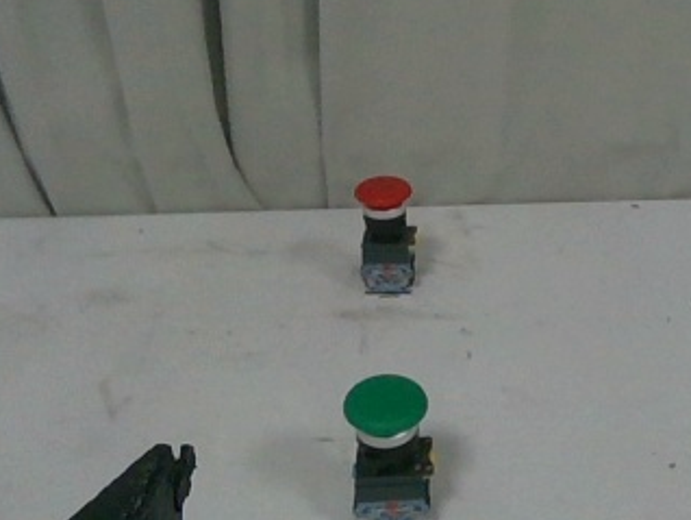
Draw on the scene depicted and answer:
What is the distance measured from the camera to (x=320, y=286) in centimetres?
62.4

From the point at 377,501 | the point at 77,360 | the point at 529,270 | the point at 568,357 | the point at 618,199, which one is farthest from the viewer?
the point at 618,199

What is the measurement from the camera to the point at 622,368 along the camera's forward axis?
514 mm

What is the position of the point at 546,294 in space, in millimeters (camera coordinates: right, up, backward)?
(140, -24, -590)

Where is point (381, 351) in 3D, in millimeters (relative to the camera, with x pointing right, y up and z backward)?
(24, -58, -551)

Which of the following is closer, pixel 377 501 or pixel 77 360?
pixel 377 501

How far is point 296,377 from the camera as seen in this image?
538 millimetres

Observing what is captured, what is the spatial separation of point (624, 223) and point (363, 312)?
229 millimetres

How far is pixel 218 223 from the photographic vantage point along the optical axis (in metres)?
0.719

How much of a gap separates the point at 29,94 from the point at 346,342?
31.3 centimetres

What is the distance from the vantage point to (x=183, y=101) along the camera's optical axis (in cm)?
65.8

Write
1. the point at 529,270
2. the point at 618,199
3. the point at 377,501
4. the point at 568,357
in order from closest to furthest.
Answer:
the point at 377,501 < the point at 568,357 < the point at 529,270 < the point at 618,199

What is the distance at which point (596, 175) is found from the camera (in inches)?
26.70

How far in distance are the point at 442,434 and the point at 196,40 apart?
33.3 cm

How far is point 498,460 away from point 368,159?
301 mm

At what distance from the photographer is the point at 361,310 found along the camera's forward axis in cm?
59.2

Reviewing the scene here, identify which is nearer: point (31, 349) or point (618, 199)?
point (31, 349)

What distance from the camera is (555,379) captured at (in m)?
0.512

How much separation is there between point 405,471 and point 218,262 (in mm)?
305

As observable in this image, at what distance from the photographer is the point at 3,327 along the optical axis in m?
0.614

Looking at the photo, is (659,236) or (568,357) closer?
(568,357)

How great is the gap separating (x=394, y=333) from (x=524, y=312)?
0.294 ft

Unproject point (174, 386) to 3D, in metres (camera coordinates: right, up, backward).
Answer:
(-0.103, -0.077, -0.542)
